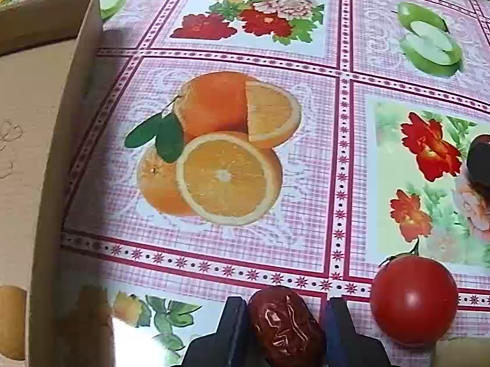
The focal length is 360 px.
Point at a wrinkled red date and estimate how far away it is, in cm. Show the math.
Position in the image: (291, 339)
Edges: (258, 344), (312, 316)
Apparent size = √((312 − 258)² + (344 − 316)²) = 61 px
Actual size ≈ 2.0 cm
Distance from the camera = focal length × actual size / apparent size = 360 × 2.0 / 61 = 11.8 cm
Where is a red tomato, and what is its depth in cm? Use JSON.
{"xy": [414, 292], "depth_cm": 11.0}
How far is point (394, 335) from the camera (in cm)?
11.3
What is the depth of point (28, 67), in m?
0.171
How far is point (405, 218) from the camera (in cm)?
15.2
